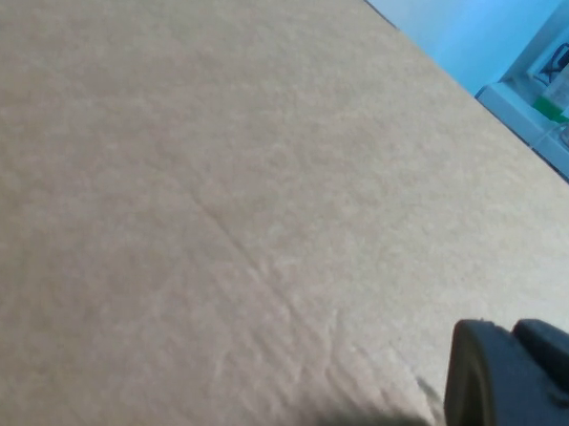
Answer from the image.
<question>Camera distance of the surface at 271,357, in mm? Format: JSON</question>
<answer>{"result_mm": 112}</answer>
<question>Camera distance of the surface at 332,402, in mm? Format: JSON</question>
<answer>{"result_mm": 112}</answer>
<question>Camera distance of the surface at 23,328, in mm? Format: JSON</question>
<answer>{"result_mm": 94}</answer>
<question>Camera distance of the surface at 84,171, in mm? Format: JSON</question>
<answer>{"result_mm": 123}</answer>
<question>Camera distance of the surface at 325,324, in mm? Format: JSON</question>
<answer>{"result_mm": 124}</answer>
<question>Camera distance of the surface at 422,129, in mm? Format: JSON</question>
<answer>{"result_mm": 203}</answer>
